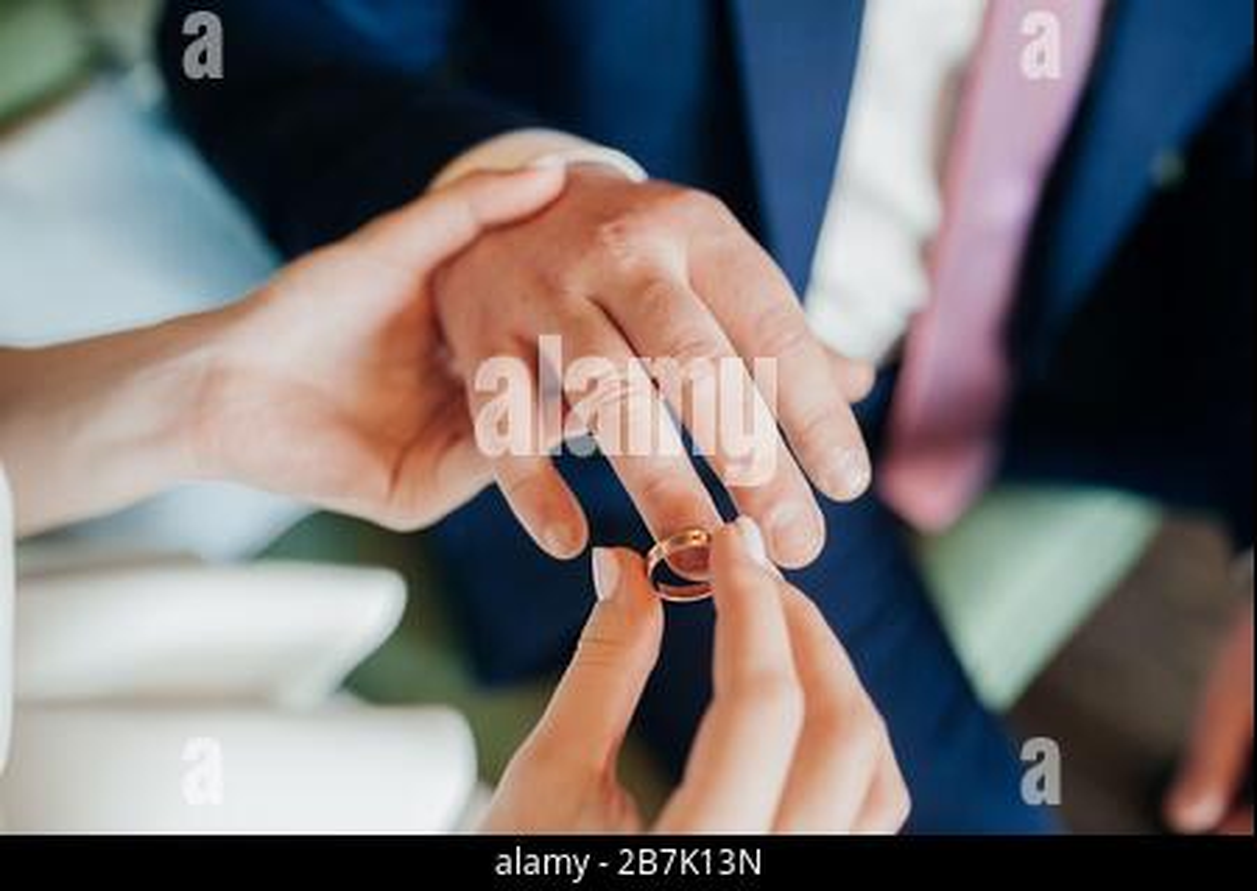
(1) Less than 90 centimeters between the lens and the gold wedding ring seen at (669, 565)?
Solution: yep
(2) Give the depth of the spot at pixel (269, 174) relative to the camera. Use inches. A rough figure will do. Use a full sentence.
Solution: Relative to the camera, the spot at pixel (269, 174) sits at a depth of 30 inches.
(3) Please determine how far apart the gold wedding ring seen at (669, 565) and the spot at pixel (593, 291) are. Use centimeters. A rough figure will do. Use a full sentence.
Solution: The segment joining the gold wedding ring seen at (669, 565) and the spot at pixel (593, 291) has a length of 11 centimeters.
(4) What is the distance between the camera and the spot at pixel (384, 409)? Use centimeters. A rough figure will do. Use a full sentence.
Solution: From where the picture was taken, the spot at pixel (384, 409) is about 68 centimeters away.
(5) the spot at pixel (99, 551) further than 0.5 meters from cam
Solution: yep
